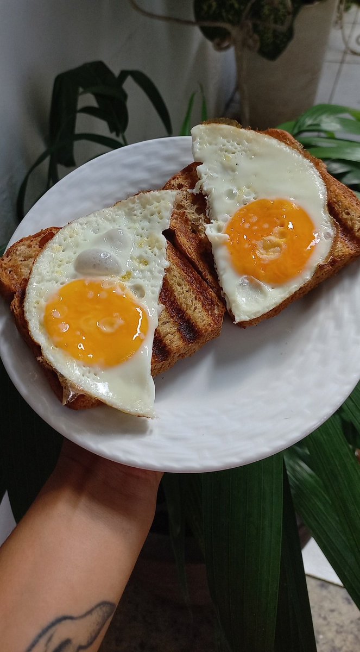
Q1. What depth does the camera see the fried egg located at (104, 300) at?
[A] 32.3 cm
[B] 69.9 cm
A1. [A] 32.3 cm

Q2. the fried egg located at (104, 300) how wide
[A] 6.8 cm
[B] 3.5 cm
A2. [A] 6.8 cm

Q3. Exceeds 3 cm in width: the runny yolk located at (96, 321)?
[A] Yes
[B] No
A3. [A] Yes

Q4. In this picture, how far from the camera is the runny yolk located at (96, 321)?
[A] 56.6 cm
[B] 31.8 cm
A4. [B] 31.8 cm

